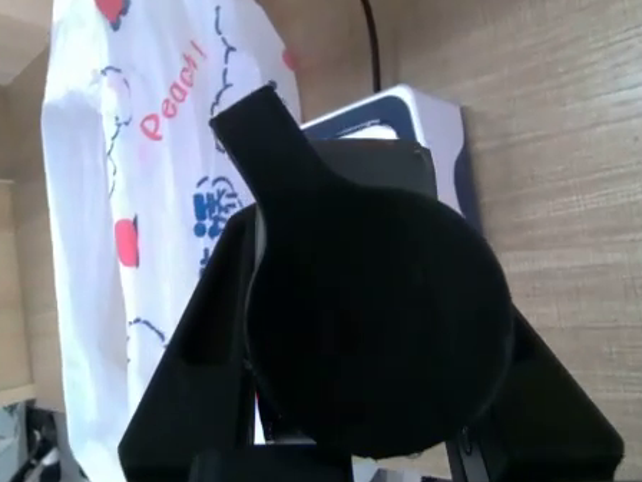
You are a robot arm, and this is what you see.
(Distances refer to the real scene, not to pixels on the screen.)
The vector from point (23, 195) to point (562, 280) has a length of 65.1 cm.
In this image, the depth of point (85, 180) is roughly 36.1 cm.
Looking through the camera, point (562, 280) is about 23.4 cm away.
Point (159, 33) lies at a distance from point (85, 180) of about 14.5 cm.
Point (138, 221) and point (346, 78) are 16.2 cm apart.
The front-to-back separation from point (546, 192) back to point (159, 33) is 4.0 cm.
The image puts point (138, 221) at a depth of 26.7 cm.
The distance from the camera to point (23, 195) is 61.1 cm.
